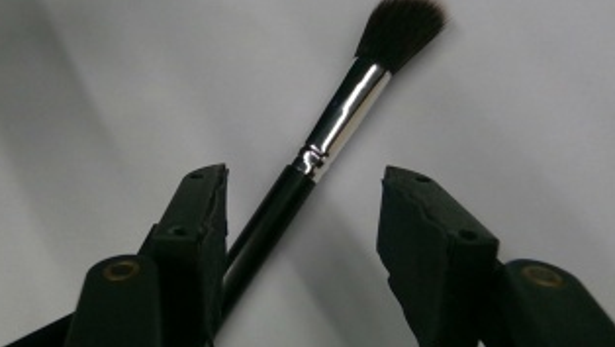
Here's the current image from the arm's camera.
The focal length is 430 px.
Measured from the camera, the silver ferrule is 15 cm away.
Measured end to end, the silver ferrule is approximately 5 cm.
